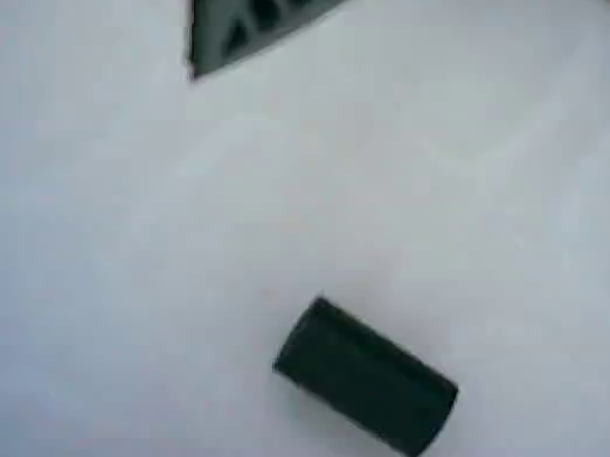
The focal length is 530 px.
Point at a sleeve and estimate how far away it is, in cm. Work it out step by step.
Pixel: (365, 375)
Edges: (292, 330), (443, 428)
Apparent size = √((443 − 292)² + (428 − 330)²) = 180 px
Real size ≈ 7.7 cm
Distance from the camera = focal length × real size / apparent size = 530 × 7.7 / 180 = 22.7 cm
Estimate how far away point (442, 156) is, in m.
0.257
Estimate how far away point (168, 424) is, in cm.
25.9
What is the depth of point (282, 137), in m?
0.252
